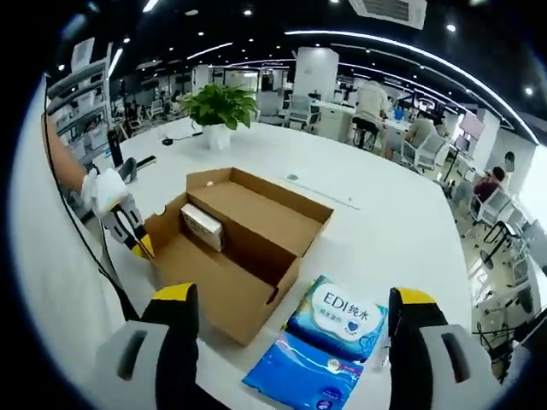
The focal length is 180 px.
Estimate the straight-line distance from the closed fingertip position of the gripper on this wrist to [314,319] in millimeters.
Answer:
132

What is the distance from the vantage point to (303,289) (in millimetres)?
310

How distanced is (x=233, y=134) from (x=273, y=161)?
1.472ft

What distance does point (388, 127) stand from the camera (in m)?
2.356

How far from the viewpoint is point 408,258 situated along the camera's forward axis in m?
0.377

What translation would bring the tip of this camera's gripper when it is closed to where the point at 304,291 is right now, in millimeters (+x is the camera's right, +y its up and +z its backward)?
(21, -97, -179)

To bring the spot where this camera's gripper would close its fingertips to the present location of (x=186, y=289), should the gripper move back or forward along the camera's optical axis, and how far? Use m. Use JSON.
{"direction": "back", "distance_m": 0.041}

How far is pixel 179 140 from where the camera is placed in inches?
35.36

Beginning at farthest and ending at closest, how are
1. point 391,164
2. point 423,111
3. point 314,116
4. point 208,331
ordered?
1. point 314,116
2. point 423,111
3. point 391,164
4. point 208,331

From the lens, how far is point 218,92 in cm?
61.6

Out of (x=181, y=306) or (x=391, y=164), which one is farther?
(x=391, y=164)

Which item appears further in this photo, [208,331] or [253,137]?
[253,137]

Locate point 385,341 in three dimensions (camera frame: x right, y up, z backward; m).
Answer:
(0.164, -0.222, -0.209)

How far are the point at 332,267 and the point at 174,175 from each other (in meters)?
0.613

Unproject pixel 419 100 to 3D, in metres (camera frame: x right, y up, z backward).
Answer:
(2.218, 1.823, -2.012)

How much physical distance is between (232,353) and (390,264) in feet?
1.230

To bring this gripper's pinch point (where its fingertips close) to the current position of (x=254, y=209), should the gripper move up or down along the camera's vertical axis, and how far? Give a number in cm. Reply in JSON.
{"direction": "up", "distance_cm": 5.4}

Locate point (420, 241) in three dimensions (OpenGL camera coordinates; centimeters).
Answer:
(39.5, -9.7, -42.7)

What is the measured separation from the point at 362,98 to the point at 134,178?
2.659 m

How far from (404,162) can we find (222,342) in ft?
9.100

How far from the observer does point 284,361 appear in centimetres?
16.7

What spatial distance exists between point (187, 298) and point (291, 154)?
776 mm

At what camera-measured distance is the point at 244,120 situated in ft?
2.434

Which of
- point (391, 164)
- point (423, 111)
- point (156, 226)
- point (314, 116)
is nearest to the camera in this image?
point (156, 226)

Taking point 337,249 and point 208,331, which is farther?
point 337,249

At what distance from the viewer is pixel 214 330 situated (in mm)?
232

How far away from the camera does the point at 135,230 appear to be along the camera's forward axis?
0.243m
